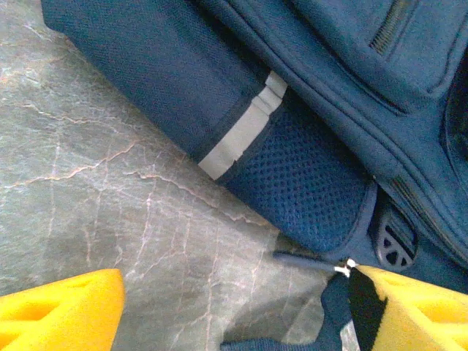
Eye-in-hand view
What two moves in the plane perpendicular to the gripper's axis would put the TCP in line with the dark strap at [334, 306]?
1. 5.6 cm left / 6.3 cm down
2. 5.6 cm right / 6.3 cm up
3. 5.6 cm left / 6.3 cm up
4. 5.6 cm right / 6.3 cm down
4.
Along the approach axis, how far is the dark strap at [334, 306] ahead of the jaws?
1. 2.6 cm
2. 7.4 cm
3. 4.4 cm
3.
